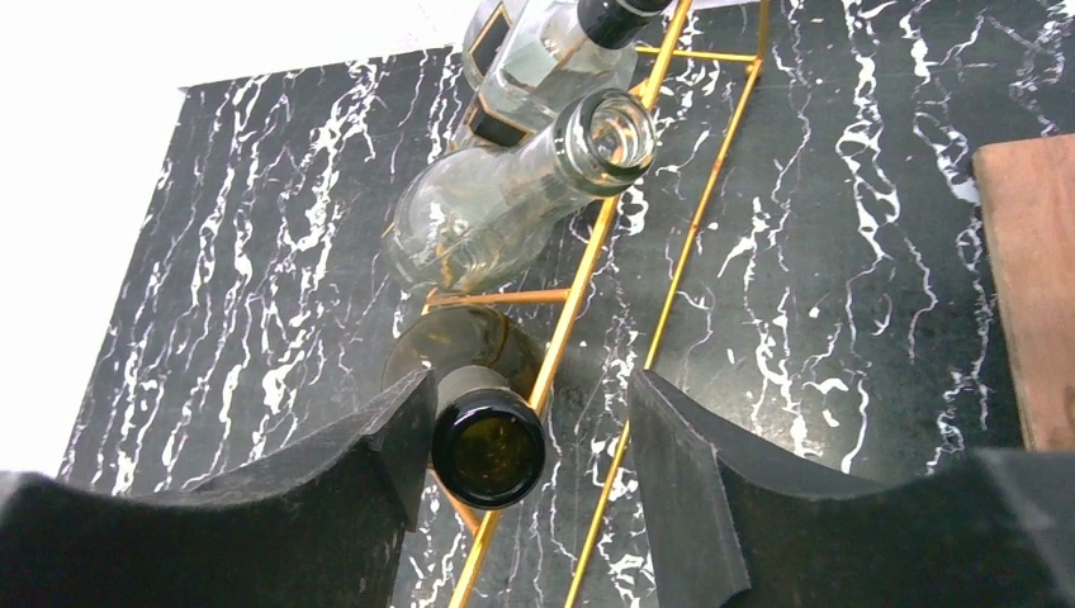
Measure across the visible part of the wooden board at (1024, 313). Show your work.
Physical size ≈ 17.9 cm
Endpoints: (1024, 141), (1024, 438)
Apparent size = 438 - 141 = 297 px
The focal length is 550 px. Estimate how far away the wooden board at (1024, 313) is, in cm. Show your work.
Distance from the camera = focal length * physical size / apparent size = 550 * 17.9 / 297 = 33.1 cm
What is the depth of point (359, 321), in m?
0.478
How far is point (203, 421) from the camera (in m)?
0.508
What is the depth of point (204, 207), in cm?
59.4
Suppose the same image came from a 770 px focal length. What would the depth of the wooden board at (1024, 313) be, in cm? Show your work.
Distance from the camera = focal length * physical size / apparent size = 770 * 17.9 / 297 = 46.4 cm
